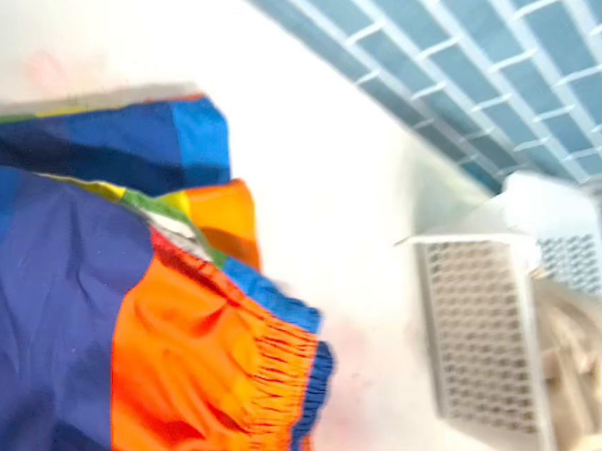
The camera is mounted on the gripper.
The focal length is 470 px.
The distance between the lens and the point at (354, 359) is 44.0 centimeters.
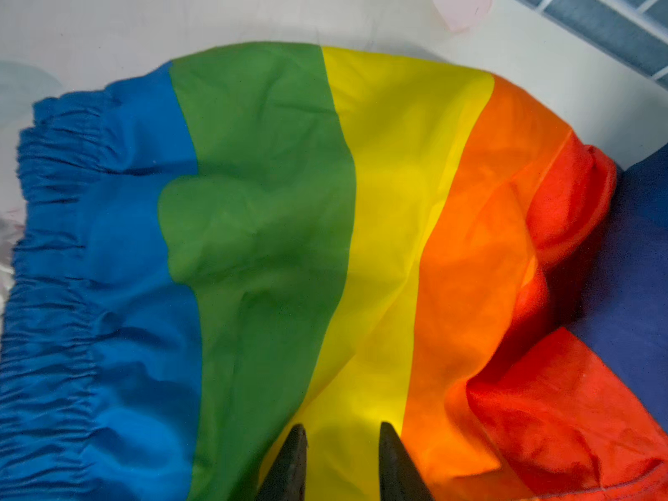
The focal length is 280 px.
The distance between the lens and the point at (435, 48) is 20.4 centimeters.
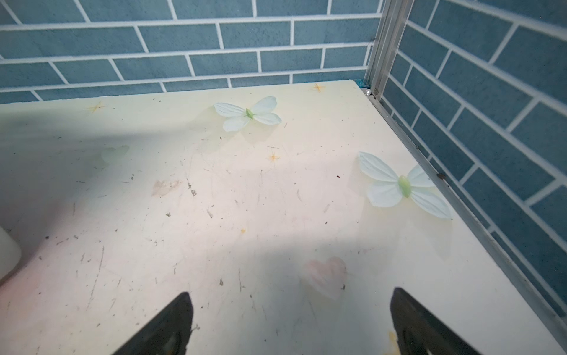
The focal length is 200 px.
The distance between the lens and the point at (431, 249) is 18.9 centimeters.
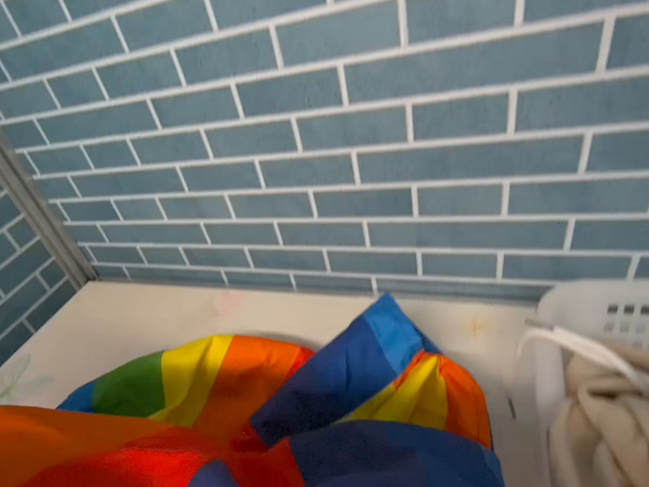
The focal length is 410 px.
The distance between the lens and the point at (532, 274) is 47.8 centimeters.
